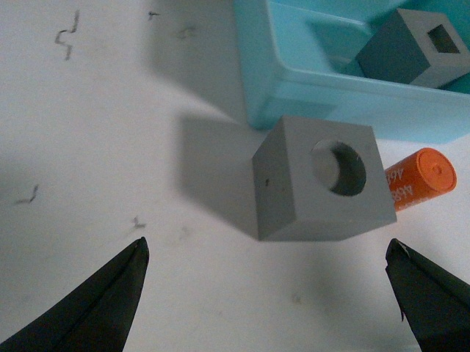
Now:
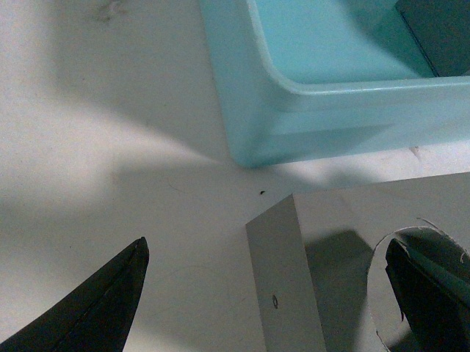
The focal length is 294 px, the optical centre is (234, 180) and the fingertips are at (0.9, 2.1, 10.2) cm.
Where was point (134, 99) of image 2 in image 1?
[195, 81]
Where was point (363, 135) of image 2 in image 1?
[321, 113]
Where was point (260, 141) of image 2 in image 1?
[267, 103]
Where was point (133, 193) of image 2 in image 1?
[189, 131]
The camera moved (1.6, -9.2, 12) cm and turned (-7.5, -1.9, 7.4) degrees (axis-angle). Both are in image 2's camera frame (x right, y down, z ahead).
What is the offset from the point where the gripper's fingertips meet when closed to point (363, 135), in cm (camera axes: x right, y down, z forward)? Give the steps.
Match in image 1: (321, 113)
Lens distortion: small
Corrected for the turn = (321, 113) rotated by (7.5, 1.9, -7.4) degrees = (323, 58)
Disparity in y = 58 − 135 = -77 px
Pixels from centre = 58 − 180 = -122 px
Depth = (focal length × move down − pixels from centre × move ahead) ÷ disparity = (294 × (-9.2) − (-122) × 12) ÷ (-77) = (-2704.8 − (-1464)) ÷ (-77) = -1240.8 ÷ (-77) = 16.1 cm
Right of the camera = (x − centre x) × depth ÷ focal length = (363 − 234) × 16.1 ÷ 294 = 7.1 cm
Down from the camera = (y − centre y) × depth ÷ focal length = (135 − 180) × 16.1 ÷ 294 = -2.5 cm
Offset = (right, down, depth) − fingertips = (7.1, -2.5, 16.1) − (0.9, 2.1, 10.2) = (6.2, -4.6, 5.9) cm
Is that point where the fingertips would close? no
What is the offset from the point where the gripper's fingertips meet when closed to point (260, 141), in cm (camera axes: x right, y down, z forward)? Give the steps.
Match in image 1: (267, 103)
Lens distortion: small
Corrected for the turn = (267, 103) rotated by (7.5, 1.9, -7.4) degrees = (265, 55)
Disparity in y = 55 − 141 = -86 px
Pixels from centre = 55 − 180 = -125 px
Depth = (focal length × move down − pixels from centre × move ahead) ÷ disparity = (294 × (-9.2) − (-125) × 12) ÷ (-86) = (-2704.8 − (-1500)) ÷ (-86) = -1204.8 ÷ (-86) = 14.0 cm
Right of the camera = (x − centre x) × depth ÷ focal length = (260 − 234) × 14.0 ÷ 294 = 1.2 cm
Down from the camera = (y − centre y) × depth ÷ focal length = (141 − 180) × 14.0 ÷ 294 = -1.9 cm
Offset = (right, down, depth) − fingertips = (1.2, -1.9, 14.0) − (0.9, 2.1, 10.2) = (0.3, -4.0, 3.8) cm
Is that point where the fingertips would close? no
